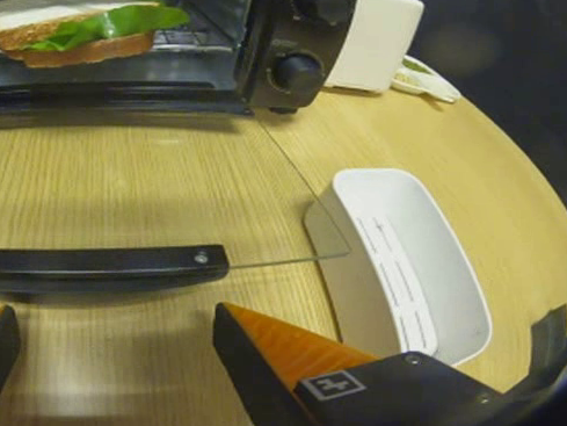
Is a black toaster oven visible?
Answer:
Yep.
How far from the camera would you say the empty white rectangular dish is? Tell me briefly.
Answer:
24.5 centimetres or so.
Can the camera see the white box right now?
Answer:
Yep.
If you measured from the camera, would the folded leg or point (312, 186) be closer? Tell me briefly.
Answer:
I don't see the folded leg anywhere in the frame.
